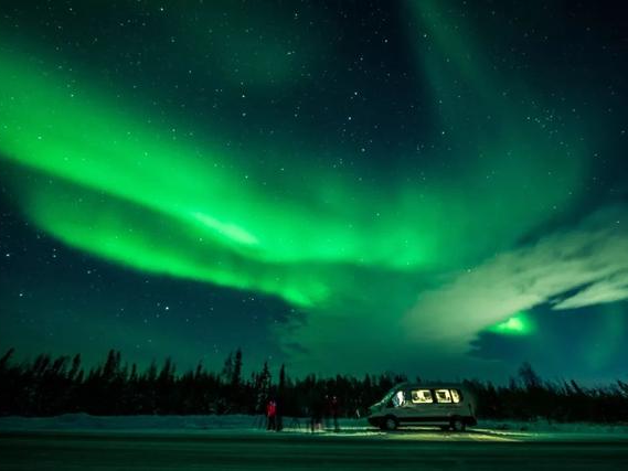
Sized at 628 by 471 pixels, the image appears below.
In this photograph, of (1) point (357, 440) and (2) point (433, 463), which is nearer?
(2) point (433, 463)

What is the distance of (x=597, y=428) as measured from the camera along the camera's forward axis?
19919 millimetres

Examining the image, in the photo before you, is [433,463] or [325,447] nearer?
[433,463]

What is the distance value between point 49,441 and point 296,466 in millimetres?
7813

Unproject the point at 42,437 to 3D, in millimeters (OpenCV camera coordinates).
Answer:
(-8361, 6230, 11418)

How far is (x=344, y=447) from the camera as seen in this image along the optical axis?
10.2 metres

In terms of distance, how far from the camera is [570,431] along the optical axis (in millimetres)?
19055

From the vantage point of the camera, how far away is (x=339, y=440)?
12.1 m

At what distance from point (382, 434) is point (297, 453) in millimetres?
8204

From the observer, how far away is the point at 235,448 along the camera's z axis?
9476 mm

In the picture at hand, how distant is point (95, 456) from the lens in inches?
305

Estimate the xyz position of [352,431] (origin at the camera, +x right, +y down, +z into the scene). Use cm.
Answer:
(173, 893, 1731)

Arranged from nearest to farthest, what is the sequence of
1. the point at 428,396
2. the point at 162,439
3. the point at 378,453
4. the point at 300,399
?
the point at 378,453, the point at 162,439, the point at 428,396, the point at 300,399

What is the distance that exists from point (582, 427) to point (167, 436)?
21.0 m

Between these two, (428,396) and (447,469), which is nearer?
(447,469)

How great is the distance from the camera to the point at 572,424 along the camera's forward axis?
24.4 m

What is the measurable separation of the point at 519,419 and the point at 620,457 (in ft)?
78.2

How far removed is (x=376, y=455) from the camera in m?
8.64

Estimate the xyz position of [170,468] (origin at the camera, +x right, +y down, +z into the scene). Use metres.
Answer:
(-2.51, 4.06, 6.54)

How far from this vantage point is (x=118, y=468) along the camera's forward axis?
637 cm

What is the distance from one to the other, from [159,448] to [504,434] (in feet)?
45.7

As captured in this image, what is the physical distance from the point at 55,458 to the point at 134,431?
27.3ft

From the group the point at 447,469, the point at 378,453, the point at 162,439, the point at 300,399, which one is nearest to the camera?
the point at 447,469
